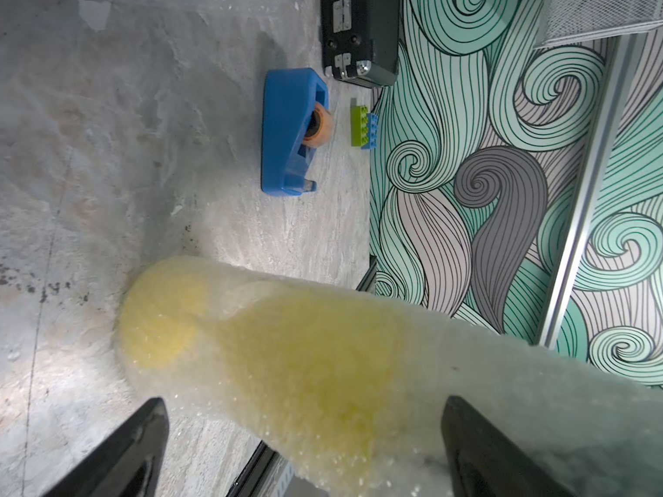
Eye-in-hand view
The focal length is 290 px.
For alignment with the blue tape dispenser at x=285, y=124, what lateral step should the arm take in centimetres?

Left by 2 cm.

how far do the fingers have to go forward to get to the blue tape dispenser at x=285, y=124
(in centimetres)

25 cm.

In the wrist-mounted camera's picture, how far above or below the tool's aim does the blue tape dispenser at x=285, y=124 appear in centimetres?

Up by 5 cm.

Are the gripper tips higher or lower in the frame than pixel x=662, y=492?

Higher.

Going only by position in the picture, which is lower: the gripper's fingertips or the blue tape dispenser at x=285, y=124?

The gripper's fingertips.

